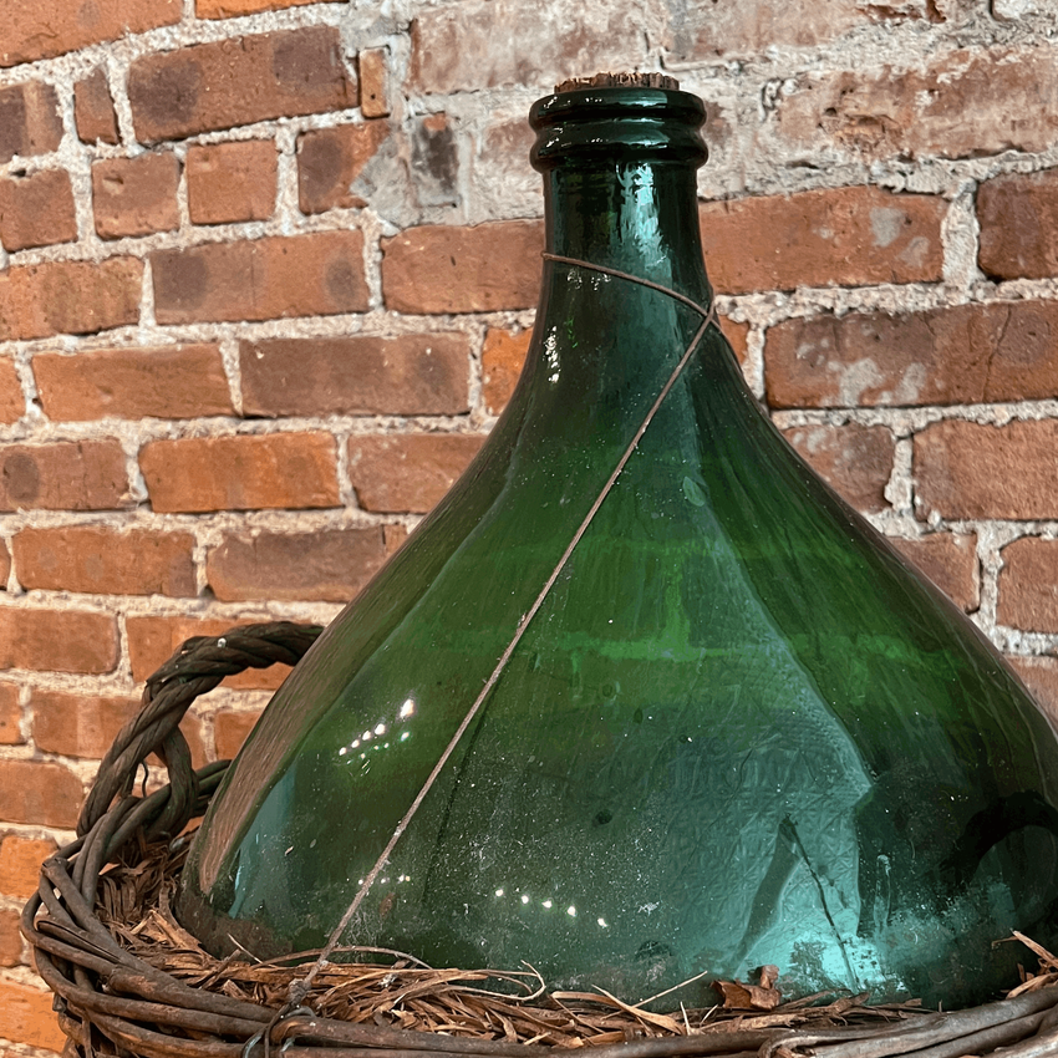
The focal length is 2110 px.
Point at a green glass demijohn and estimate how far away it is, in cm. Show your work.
Location: (650, 682)
Edge pixels: (533, 108), (878, 996)
Size in pixels = √((878 − 533)² + (996 − 108)²) = 953 px
True size ≈ 36.1 cm
Distance = focal length × true size ÷ size in pixels = 2110 × 36.1 ÷ 953 = 79.9 cm
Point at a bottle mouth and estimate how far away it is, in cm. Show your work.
Location: (617, 125)
Edge pixels: (532, 125), (703, 121)
Size in pixels = √((703 − 532)² + (125 − 121)²) = 171 px
True size ≈ 6.7 cm
Distance = focal length × true size ÷ size in pixels = 2110 × 6.7 ÷ 171 = 82.7 cm
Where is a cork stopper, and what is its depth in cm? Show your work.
Location: (622, 80)
Edge pixels: (557, 86), (678, 81)
Size in pixels = √((678 − 557)² + (86 − 81)²) = 121 px
True size ≈ 4.8 cm
Distance = focal length × true size ÷ size in pixels = 2110 × 4.8 ÷ 121 = 83.7 cm
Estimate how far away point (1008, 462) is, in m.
1.15
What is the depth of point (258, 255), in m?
1.34
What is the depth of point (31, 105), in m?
1.40
